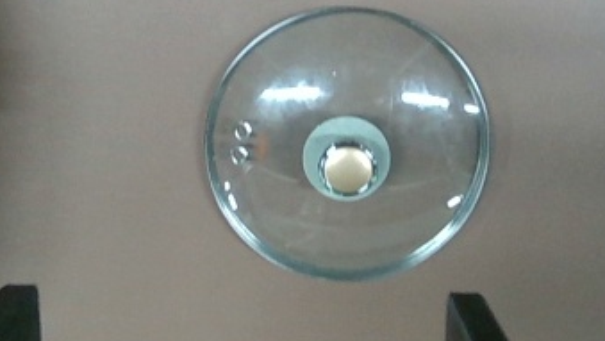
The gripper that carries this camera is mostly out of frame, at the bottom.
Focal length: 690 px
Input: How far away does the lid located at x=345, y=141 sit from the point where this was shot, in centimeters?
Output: I'd say 54.8 cm.
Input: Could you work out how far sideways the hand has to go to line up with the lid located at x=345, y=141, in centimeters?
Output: I'd say 5.5 cm to the right.
